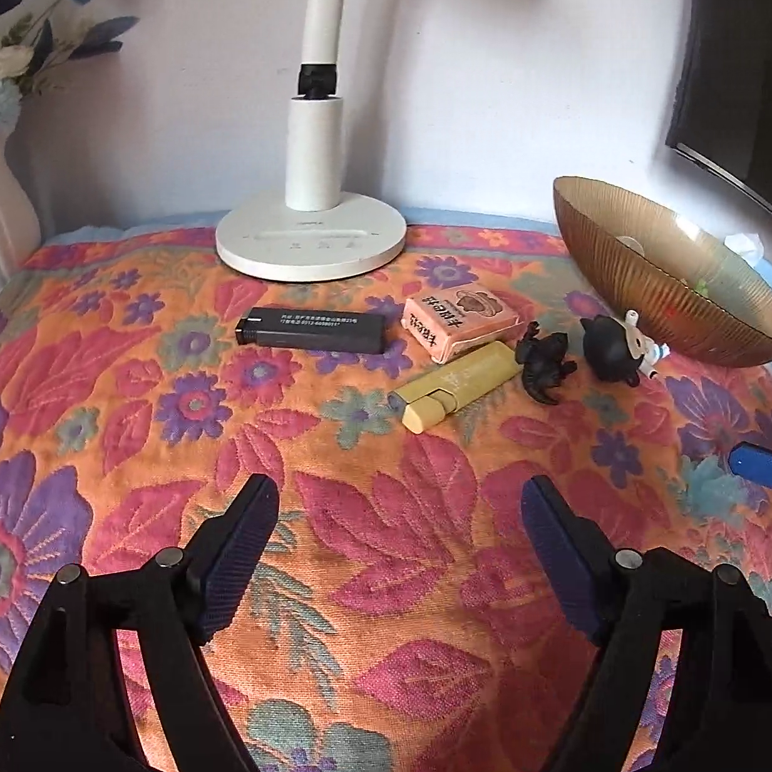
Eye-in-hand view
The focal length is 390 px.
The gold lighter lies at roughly 16.8 centimetres from the camera.
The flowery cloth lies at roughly 10.8 centimetres from the camera.
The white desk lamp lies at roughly 27.7 centimetres from the camera.
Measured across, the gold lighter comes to 2.2 centimetres.
